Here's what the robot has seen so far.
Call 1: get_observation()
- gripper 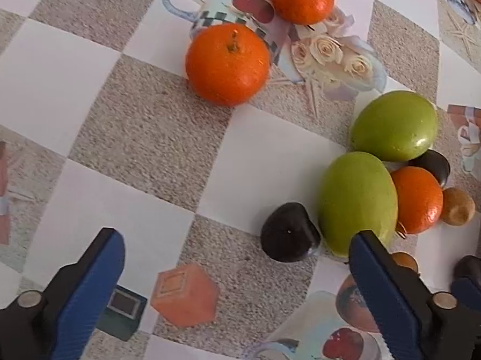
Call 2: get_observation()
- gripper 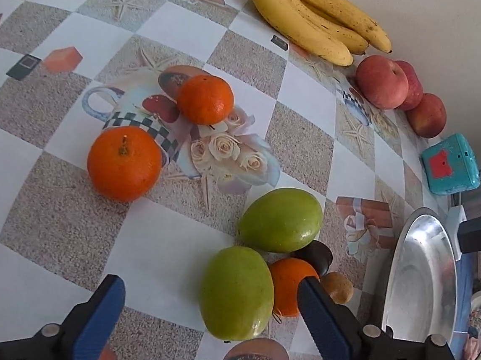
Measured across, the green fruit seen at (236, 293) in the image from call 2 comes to 0.038 meters.
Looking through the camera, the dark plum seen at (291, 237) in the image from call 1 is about 0.138 meters away.
